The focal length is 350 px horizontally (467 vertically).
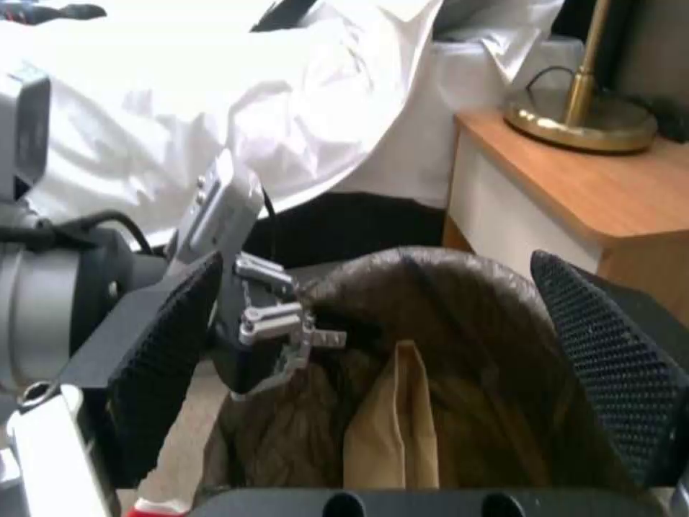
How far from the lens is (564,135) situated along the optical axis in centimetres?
50.9

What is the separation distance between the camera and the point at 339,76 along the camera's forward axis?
59.1cm

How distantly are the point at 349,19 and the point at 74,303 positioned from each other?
1.601 ft

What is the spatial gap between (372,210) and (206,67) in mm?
364

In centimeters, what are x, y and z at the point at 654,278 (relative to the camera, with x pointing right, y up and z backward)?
(33.4, -1.6, -37.3)

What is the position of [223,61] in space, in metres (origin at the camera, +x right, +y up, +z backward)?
(-0.200, 0.245, -0.577)

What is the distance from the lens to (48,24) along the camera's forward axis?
698 mm

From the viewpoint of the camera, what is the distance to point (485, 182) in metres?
0.580

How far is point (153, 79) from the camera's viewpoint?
593 millimetres

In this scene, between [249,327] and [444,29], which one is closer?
[249,327]

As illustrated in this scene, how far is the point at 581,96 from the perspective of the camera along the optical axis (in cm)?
55.3

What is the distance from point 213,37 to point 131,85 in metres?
0.152

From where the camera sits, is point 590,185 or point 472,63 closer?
point 590,185

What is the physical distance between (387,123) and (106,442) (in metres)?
0.556

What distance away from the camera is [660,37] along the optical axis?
602 millimetres

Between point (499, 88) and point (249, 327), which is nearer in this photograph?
point (249, 327)

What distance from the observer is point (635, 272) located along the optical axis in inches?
14.35

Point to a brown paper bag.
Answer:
(393, 424)
